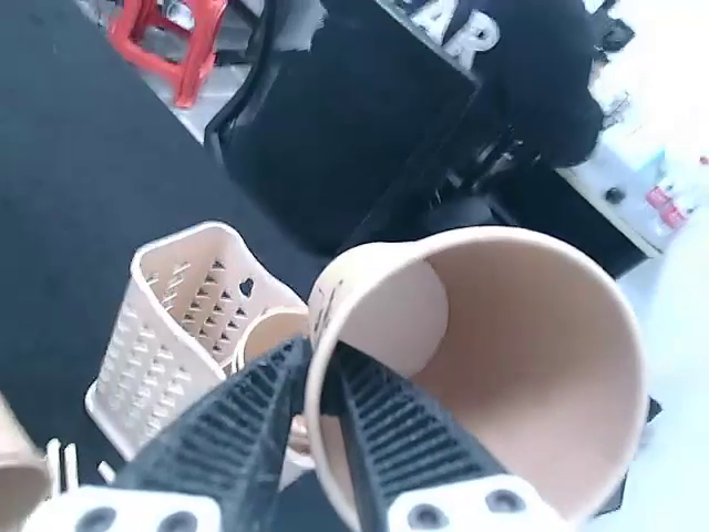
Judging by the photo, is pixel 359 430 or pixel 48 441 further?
pixel 48 441

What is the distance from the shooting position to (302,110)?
80.0 cm

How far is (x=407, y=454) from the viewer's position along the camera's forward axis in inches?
3.52

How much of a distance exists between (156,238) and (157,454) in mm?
404

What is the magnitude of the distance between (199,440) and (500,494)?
0.052m

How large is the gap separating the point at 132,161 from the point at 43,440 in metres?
0.278

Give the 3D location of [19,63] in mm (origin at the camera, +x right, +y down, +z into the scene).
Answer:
(-333, -197, 508)

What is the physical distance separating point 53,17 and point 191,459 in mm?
659

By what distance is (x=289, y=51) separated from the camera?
76.5 cm

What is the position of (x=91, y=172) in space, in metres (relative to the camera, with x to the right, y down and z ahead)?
(-0.239, -0.080, 0.469)

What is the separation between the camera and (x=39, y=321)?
1.202ft

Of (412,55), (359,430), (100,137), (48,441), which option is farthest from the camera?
(412,55)

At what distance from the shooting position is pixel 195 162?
543mm

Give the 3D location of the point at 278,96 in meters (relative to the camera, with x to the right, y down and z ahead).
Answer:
(-0.112, -0.260, 0.809)

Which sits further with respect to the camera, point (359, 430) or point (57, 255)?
point (57, 255)

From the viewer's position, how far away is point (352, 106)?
76.3cm

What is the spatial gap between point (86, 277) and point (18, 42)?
0.302m

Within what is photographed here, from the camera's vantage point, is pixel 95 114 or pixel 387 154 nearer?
pixel 95 114

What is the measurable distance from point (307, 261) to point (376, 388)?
0.434 m

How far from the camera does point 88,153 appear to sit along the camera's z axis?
0.481 metres

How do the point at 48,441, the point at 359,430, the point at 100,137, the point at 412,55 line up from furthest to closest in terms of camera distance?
the point at 412,55, the point at 100,137, the point at 48,441, the point at 359,430

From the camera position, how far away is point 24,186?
0.428 metres

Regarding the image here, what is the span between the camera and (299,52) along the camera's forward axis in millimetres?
757
